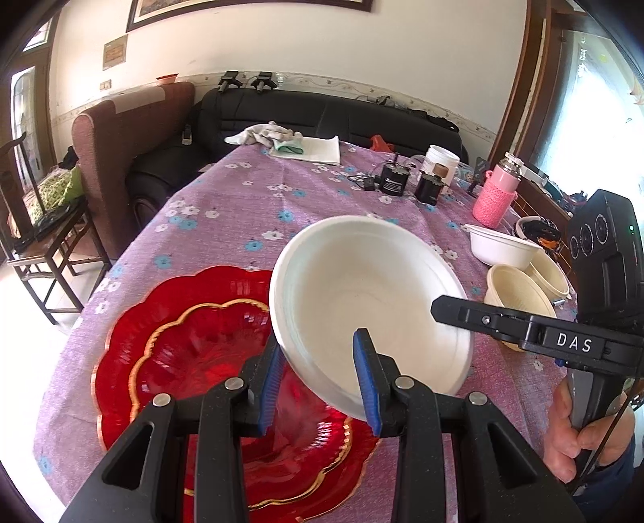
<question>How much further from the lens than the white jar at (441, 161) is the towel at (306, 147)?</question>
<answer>10.2 centimeters</answer>
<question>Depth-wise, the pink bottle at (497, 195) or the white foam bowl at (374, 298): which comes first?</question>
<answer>the white foam bowl</answer>
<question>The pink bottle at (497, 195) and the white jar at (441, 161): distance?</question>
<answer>15.8 centimeters</answer>
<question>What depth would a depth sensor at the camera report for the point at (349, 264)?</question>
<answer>16.4 centimeters</answer>
